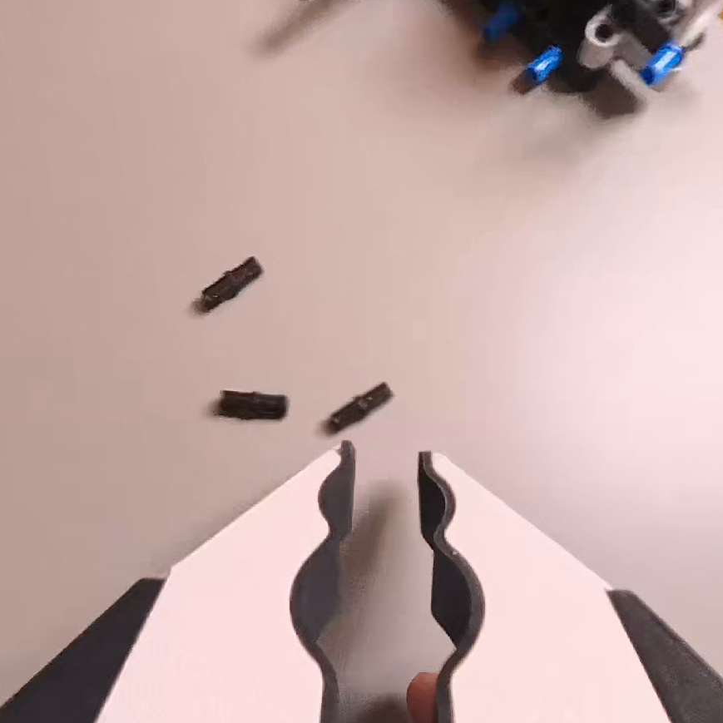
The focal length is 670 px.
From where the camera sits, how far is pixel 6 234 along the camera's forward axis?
7.25 inches

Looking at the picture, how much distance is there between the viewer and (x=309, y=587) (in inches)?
3.67

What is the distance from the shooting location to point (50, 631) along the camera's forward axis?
0.501ft

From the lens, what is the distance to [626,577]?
155 mm

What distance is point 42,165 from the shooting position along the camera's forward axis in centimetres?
19.0

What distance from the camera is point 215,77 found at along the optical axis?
7.77 inches

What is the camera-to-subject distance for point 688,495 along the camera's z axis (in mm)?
161

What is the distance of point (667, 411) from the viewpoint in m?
0.168

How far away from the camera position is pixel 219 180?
189 millimetres
